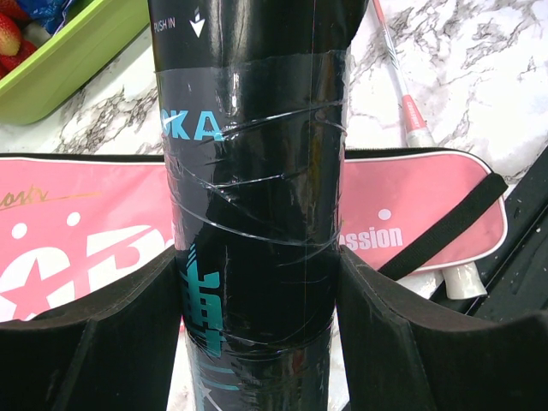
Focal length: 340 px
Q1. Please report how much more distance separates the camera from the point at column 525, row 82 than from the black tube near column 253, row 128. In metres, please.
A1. About 0.258 m.

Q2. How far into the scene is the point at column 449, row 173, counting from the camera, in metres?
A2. About 0.287 m.

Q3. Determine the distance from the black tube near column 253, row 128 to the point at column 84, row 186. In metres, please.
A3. About 0.341 m.

